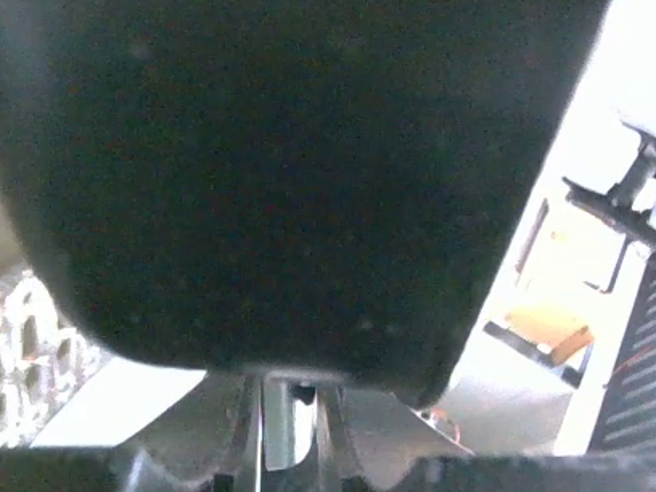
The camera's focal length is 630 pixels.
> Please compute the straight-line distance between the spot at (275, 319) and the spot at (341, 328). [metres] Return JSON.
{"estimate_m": 0.007}
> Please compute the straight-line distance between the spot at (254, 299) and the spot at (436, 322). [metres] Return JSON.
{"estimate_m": 0.020}
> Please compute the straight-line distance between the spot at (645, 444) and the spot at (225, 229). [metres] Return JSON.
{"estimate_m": 3.874}
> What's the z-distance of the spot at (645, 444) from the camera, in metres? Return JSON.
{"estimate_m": 3.385}
